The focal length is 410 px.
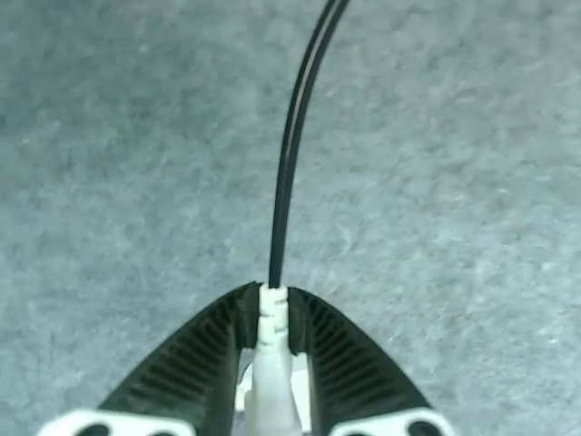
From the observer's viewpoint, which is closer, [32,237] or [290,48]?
[290,48]

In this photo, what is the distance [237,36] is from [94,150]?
0.08m

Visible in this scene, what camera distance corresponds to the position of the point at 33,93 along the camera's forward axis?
0.572 feet

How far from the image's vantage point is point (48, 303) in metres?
0.20

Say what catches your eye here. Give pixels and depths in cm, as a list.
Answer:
- white two-prong plug (271, 351): 11.3 cm

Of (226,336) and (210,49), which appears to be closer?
(226,336)

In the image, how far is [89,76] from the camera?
170 millimetres

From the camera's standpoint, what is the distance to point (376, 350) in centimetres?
9.8

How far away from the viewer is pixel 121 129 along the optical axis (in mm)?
174

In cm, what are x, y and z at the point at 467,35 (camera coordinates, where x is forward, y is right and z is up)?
(15.2, 6.1, 6.8)

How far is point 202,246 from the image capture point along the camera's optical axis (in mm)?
181

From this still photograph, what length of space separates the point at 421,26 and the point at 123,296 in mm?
171

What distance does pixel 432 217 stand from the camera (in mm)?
168

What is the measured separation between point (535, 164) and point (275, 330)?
0.391 ft

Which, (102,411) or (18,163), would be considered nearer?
(102,411)

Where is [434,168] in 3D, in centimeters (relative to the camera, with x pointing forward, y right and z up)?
(16.3, 5.3, 2.0)

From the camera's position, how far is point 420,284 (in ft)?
0.57

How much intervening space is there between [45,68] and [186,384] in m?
0.15
